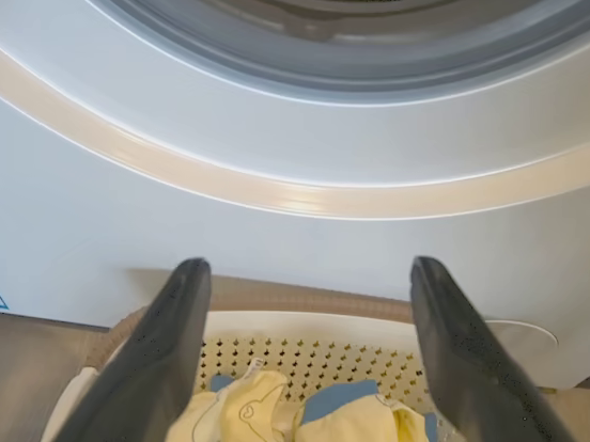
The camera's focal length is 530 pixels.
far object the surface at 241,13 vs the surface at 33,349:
surface at 33,349
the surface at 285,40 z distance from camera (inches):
9.7
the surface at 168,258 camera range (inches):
14.8
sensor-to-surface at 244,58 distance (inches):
10.0
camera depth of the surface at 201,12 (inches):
9.4
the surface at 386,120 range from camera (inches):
10.8
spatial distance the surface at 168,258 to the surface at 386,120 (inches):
7.5
